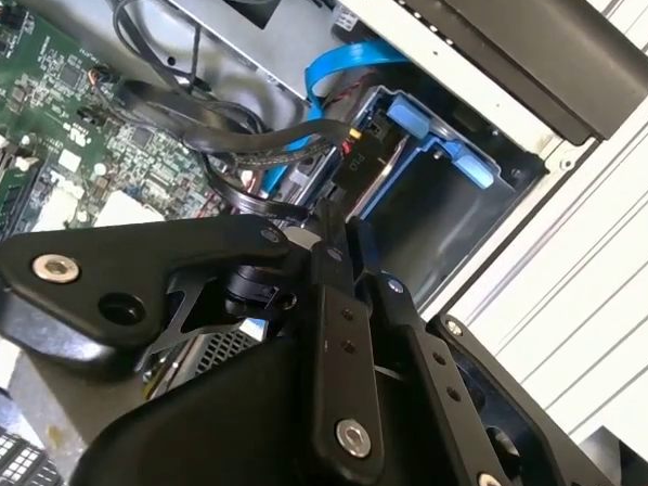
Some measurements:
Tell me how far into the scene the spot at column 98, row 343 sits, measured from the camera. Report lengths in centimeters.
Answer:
Somewhere near 6.6 centimeters.
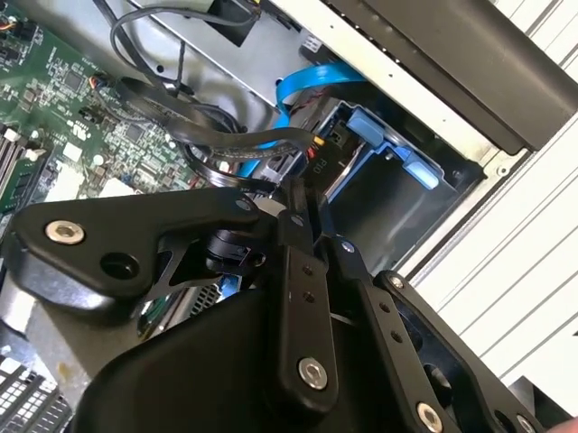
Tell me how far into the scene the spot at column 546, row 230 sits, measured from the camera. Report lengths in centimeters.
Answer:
Somewhere near 32.5 centimeters.
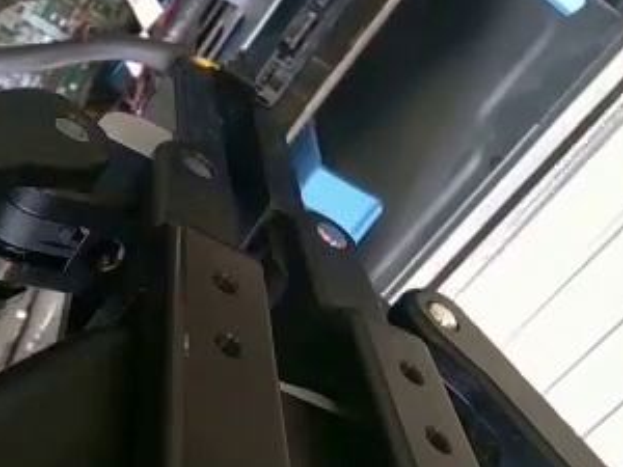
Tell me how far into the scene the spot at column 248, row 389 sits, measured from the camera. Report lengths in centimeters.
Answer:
Somewhere near 8.3 centimeters.
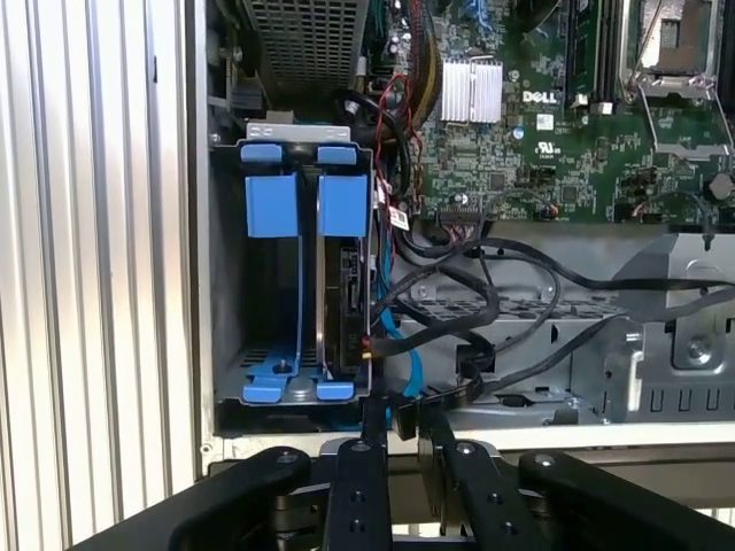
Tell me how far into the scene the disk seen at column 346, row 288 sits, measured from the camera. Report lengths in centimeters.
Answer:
Somewhere near 20.7 centimeters.
